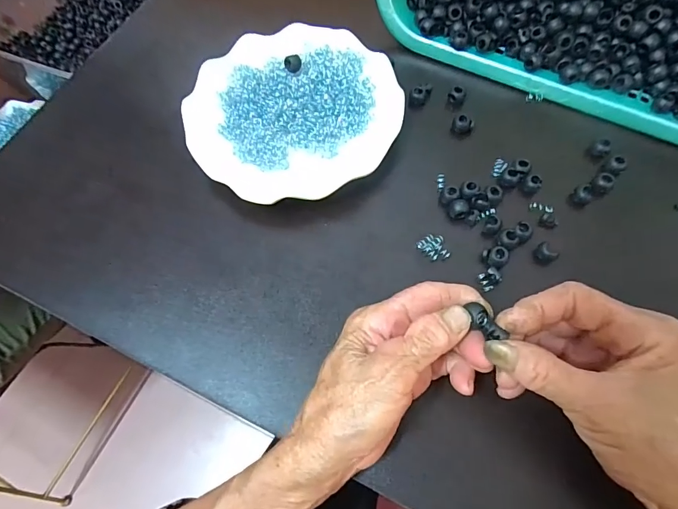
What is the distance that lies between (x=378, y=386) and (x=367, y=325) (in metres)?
0.038

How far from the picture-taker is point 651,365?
0.623 feet

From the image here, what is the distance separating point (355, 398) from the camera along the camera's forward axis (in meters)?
0.202

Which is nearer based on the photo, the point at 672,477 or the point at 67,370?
the point at 672,477

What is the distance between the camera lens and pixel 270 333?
28.7cm

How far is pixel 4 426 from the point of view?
3.128ft

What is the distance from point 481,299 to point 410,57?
268mm

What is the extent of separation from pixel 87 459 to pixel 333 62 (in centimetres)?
102.0

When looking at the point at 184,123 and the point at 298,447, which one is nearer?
the point at 298,447

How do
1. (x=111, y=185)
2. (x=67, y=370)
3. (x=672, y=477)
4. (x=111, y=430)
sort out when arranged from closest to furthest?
1. (x=672, y=477)
2. (x=111, y=185)
3. (x=111, y=430)
4. (x=67, y=370)

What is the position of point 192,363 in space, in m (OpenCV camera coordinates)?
(-0.105, 0.078, 0.281)

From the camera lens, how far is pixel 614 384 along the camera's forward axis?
19.0cm

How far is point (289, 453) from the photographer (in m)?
0.211

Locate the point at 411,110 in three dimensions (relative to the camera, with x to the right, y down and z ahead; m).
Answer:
(0.068, -0.135, 0.368)

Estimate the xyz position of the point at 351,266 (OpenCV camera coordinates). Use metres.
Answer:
(0.010, 0.009, 0.305)

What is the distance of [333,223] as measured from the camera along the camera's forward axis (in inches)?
12.64

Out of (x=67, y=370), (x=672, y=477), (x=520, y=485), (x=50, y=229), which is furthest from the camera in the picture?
(x=67, y=370)

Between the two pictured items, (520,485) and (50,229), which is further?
(50,229)

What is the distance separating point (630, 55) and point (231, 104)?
345mm

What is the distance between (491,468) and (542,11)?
37.6cm

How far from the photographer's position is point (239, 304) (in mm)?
296

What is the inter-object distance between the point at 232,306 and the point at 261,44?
0.249 meters

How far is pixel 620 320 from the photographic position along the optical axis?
20.0 cm
